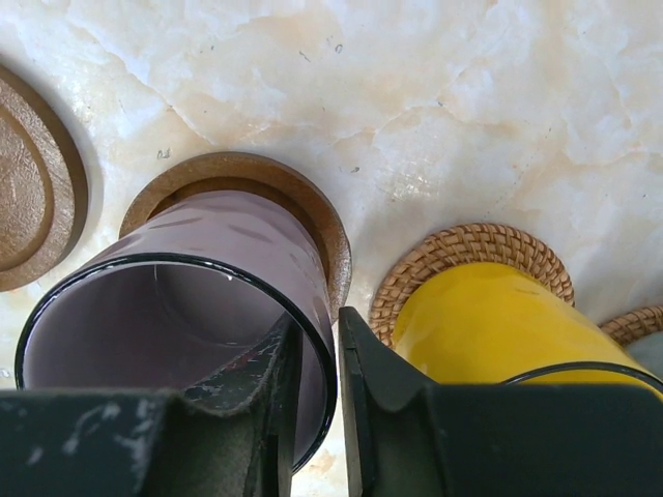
Would moving the gripper rightward in the image take it from the yellow cup near (482, 323) toward the mauve cup near (180, 295)? Answer: no
Which way should the yellow cup near (482, 323) slide to reach the nearer side edge of the photo, left or right? Answer: right
If the centre marker had to be moved to sit on the mauve cup near (180, 295), should the marker go right or left? Answer: left
If the gripper is at the image centre, which way, right or left, must it move in the image to reach the coaster near (466, 243)? Answer: right
